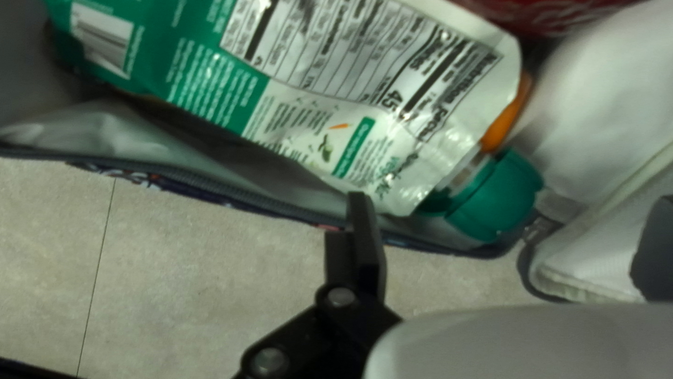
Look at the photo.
### How far does the point at (484, 336) lie from the point of view of this shot in mm? Answer in JSON.
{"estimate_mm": 79}

### How far does the point at (494, 61) lie from the point of view of this shot in mm? Answer in JSON.
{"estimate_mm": 143}

### How far does the point at (614, 80) lie from the point of view of this shot in mm? Answer in JSON.
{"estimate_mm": 161}

